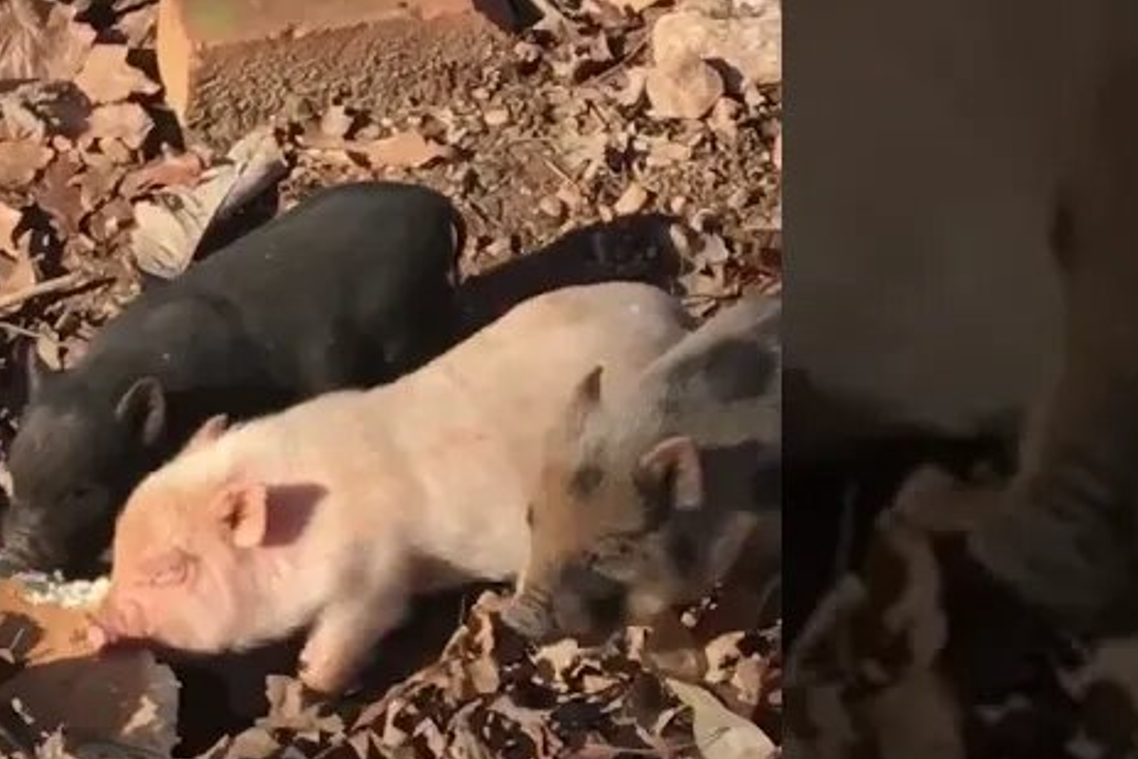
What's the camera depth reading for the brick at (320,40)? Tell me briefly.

1.83m, roughly.

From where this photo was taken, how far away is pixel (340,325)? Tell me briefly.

That's 1.86m.

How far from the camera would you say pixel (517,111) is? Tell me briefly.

Somewhere near 1.83m.

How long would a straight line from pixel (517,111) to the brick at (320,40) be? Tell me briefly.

About 0.11m apart.

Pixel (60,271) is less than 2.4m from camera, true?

Yep.

